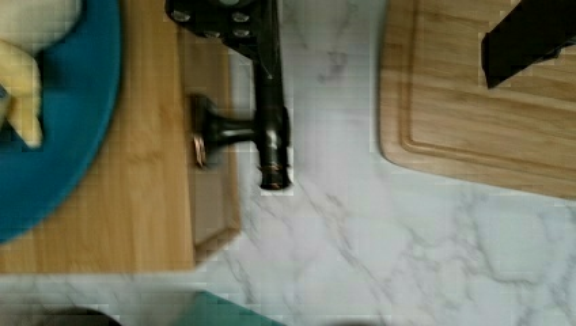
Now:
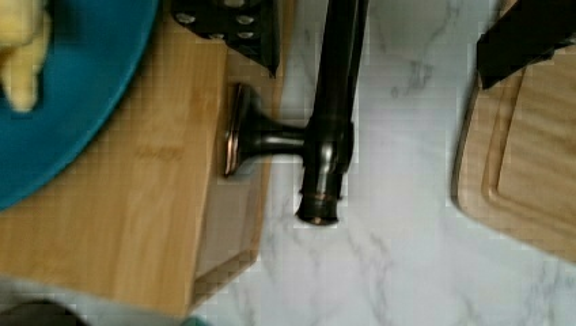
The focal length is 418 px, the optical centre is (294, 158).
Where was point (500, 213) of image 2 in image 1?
[417, 156]
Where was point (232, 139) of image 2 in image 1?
[198, 137]
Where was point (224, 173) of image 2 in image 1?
[199, 165]
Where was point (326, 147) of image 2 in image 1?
[270, 130]
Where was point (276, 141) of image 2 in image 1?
[231, 133]
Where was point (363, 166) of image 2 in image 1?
[306, 141]
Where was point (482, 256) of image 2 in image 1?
[413, 192]
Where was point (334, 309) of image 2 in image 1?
[310, 259]
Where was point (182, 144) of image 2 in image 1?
[162, 148]
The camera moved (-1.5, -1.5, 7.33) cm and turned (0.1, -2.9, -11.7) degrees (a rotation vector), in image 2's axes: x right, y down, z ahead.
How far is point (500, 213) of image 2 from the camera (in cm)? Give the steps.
Same point in image 1: (417, 156)
Lens distortion: small
Without the rotation = (417, 156) rotated by (-0.1, 2.9, 11.7) degrees = (438, 184)
Disparity in x = 438 − 500 = -62 px
Pixels from centre = 438 − 294 = 144 px
Depth = (focal length × move right − pixels from centre × move ahead) ÷ disparity = (418 × (-1.5) − 144 × 7.33) ÷ (-62) = (-627 − 1055.52) ÷ (-62) = -1682.52 ÷ (-62) = 27.1 cm
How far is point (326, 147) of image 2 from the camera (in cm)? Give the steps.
Same point in image 1: (270, 130)
Lens distortion: small
Without the rotation = (270, 130) rotated by (-0.1, 2.9, 11.7) degrees = (297, 129)
Disparity in x = 297 − 326 = -29 px
Pixels from centre = 297 − 294 = 3 px
Depth = (focal length × move right − pixels from centre × move ahead) ÷ disparity = (418 × (-1.5) − 3 × 7.33) ÷ (-29) = (-627 − 21.99) ÷ (-29) = -648.99 ÷ (-29) = 22.4 cm
